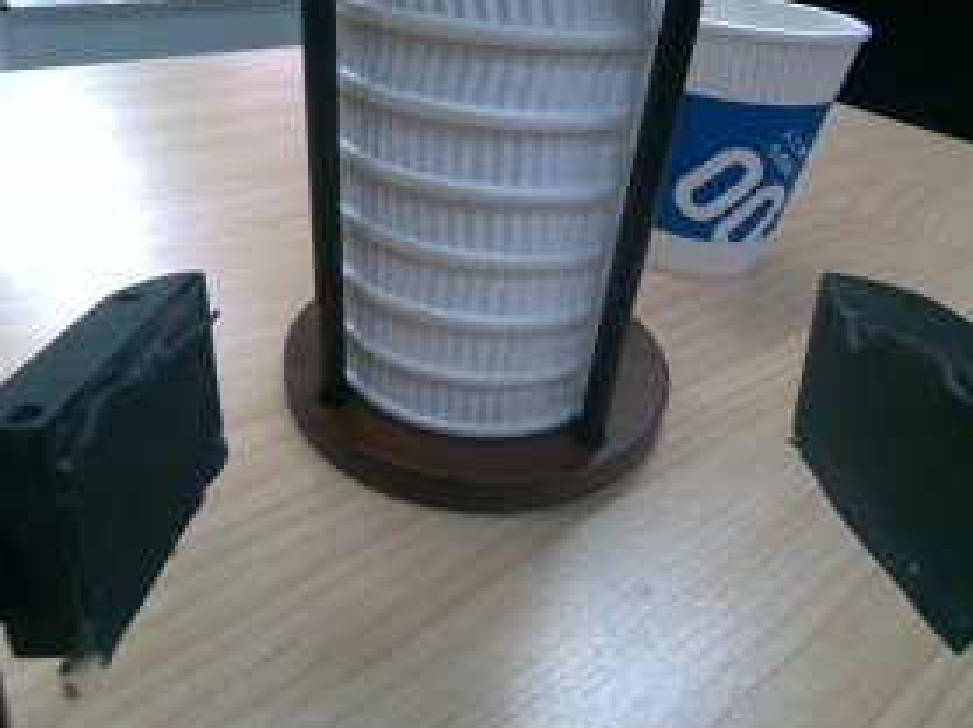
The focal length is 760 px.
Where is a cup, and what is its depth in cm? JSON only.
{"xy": [775, 47], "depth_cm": 23.5}
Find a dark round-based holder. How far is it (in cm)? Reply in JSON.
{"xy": [481, 474], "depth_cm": 17.4}
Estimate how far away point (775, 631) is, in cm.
15.6
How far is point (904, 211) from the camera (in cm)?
36.0
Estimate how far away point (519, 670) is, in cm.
14.5
